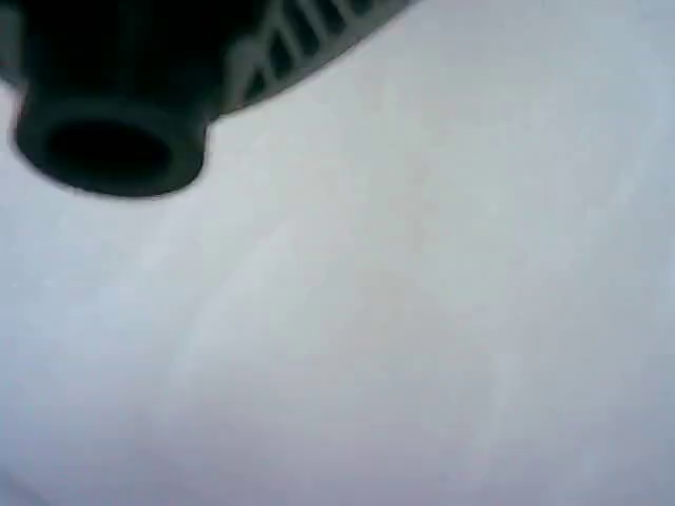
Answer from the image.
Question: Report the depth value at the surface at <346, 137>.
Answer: 19.0 cm

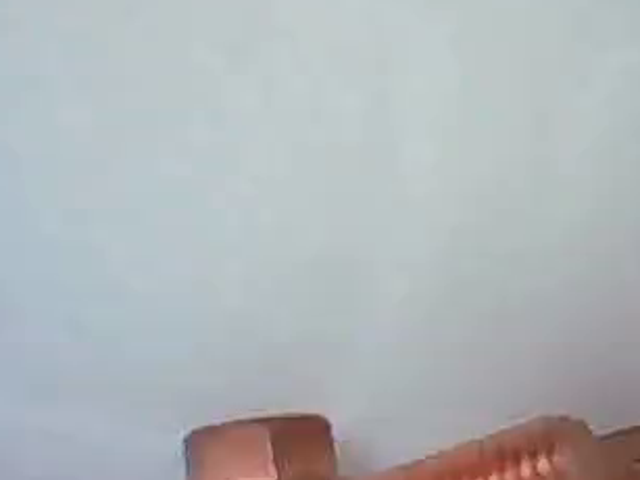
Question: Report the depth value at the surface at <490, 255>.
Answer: 21.4 cm

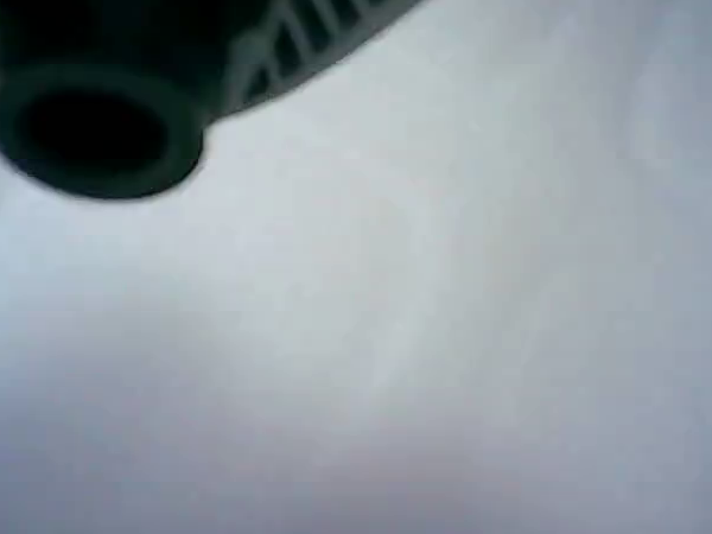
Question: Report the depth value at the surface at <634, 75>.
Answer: 15.2 cm

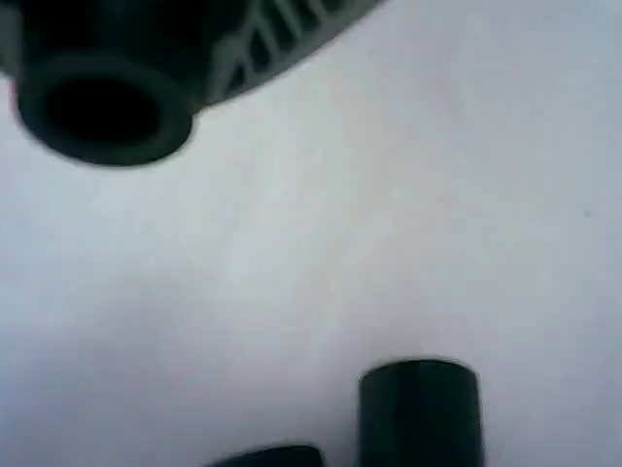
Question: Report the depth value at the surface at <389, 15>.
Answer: 14.4 cm

